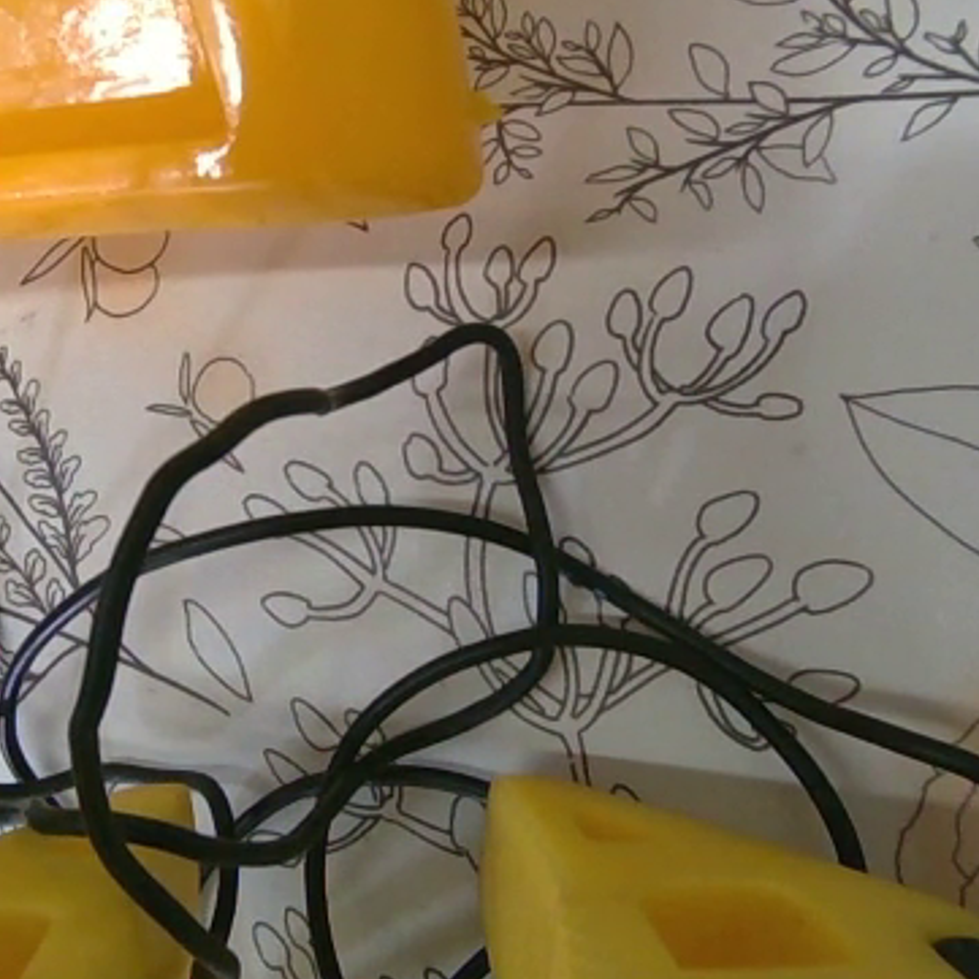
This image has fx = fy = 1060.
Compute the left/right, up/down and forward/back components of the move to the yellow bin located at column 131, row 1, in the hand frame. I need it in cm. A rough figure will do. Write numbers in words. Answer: left by one centimetre, up by seven centimetres and forward by zero centimetres
